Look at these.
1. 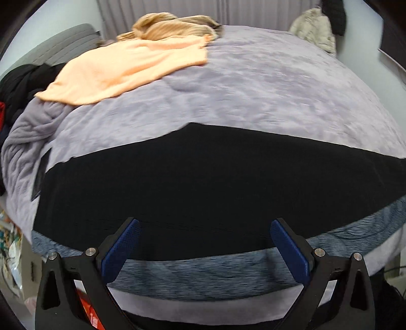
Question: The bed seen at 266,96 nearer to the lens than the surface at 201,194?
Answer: Nope

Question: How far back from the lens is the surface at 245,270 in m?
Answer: 0.112 meters

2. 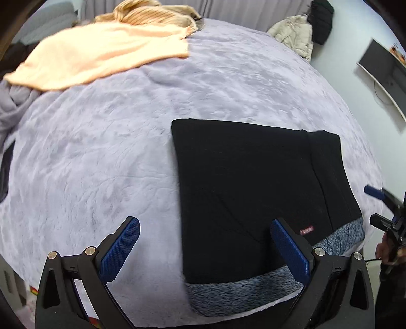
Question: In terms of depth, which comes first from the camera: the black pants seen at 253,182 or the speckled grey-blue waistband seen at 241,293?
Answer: The speckled grey-blue waistband

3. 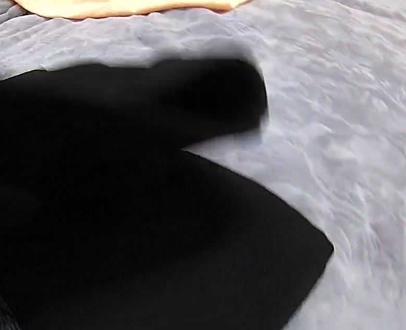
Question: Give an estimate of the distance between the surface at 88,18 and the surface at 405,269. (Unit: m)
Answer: 0.585 meters

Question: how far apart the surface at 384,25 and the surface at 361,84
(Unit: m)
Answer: 0.264 meters

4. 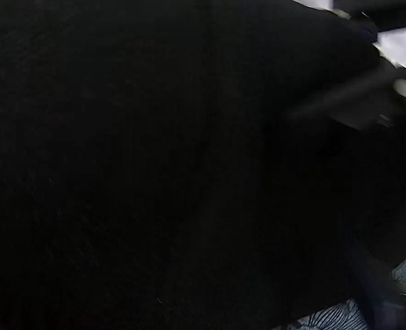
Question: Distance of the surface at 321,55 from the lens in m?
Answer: 0.100 meters

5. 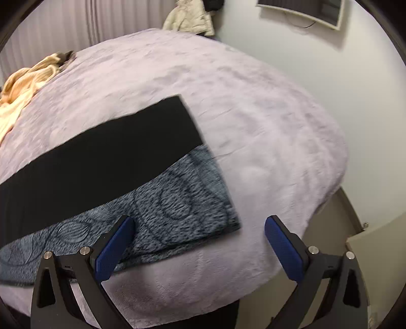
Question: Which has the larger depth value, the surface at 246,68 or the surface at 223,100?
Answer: The surface at 246,68

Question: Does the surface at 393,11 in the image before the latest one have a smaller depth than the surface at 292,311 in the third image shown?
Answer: Yep

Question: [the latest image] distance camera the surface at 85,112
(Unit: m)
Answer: 0.210 meters

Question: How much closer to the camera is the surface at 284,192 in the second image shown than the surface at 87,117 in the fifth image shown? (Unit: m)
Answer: 0.054 meters

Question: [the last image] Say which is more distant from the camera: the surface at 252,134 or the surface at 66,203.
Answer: The surface at 252,134

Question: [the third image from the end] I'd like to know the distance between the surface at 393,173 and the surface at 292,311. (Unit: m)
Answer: 0.159 meters

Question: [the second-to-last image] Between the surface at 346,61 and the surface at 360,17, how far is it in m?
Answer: 0.033 meters

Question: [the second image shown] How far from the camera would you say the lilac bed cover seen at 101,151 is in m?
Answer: 0.187 meters

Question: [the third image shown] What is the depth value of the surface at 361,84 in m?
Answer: 0.336 meters

